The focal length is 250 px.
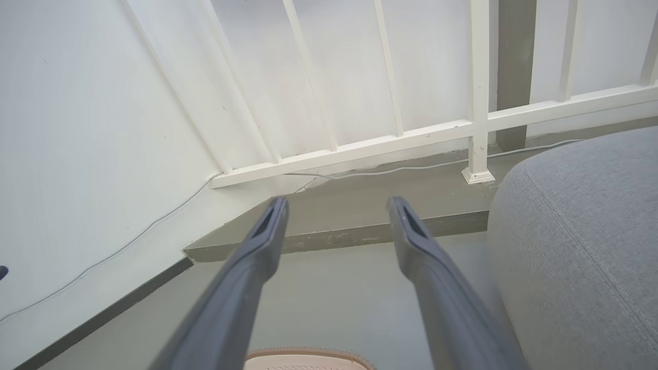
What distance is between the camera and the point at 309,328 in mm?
581

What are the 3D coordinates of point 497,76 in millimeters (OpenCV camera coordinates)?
(549, -352, 797)

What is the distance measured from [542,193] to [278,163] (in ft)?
2.141

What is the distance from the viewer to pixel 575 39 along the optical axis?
0.509m

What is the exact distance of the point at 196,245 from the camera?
884 millimetres

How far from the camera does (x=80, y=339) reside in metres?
0.765

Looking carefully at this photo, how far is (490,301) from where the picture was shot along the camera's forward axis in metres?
0.502

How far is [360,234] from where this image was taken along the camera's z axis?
71.9 centimetres

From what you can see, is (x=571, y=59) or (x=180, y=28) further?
(x=180, y=28)

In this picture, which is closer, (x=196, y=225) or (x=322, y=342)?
(x=322, y=342)

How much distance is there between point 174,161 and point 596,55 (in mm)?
1321

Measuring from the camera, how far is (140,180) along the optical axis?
0.752m

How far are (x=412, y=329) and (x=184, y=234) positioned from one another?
30.65 inches

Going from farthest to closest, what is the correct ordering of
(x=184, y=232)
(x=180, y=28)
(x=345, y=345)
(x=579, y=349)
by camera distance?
(x=184, y=232)
(x=180, y=28)
(x=345, y=345)
(x=579, y=349)

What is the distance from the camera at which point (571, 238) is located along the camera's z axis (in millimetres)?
248

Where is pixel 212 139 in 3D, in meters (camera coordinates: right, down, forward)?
(-0.376, -0.146, 0.806)

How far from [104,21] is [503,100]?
1.171 meters

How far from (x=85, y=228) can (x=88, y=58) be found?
0.474 metres

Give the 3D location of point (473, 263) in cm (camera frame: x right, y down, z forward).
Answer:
(34.2, 18.7, 58.4)

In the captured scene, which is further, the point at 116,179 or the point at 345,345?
the point at 116,179

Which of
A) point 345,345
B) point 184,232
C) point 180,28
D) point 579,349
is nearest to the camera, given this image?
point 579,349

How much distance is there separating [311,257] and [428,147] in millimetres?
558

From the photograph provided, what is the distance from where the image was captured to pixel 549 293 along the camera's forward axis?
25.7cm
